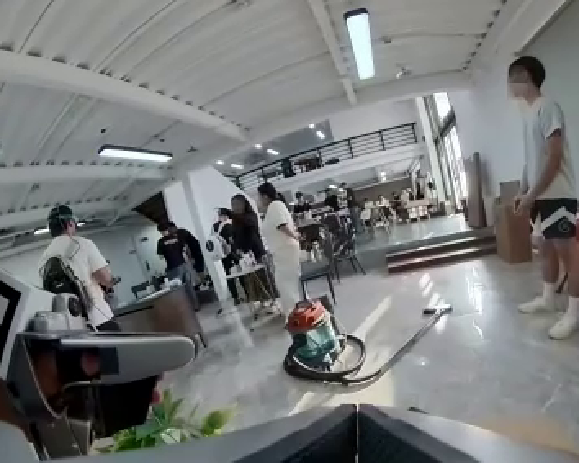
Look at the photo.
- How far is pixel column 285, row 246 to pixel column 452, row 125? In centimeters, please. Round it. Say it as you would aloud.
- Four hundred five centimetres.
- Tell me the distance between pixel column 219, row 80 and pixel column 426, row 167. In centimeters, please. Round it. Say it as you would aloud.
- Three hundred sixty-nine centimetres.
- Please tell me the depth of pixel column 401, row 395 as seen from the camera. In centimeters, please. Round it. Say it as you would aloud.
- One hundred one centimetres.
